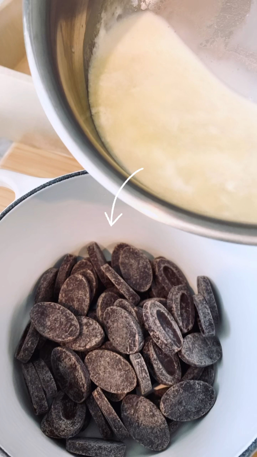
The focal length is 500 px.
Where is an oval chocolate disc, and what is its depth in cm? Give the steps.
Position in the image: (145, 422)
Opposite edges: (125, 396), (165, 448)
Apparent size = √((165 − 125)² + (448 − 396)²) = 66 px
True size ≈ 2.9 cm
Distance = focal length × true size ÷ apparent size = 500 × 2.9 ÷ 66 = 22.0 cm
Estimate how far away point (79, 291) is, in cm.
24.2
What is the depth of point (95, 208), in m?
0.245
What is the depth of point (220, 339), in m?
0.237
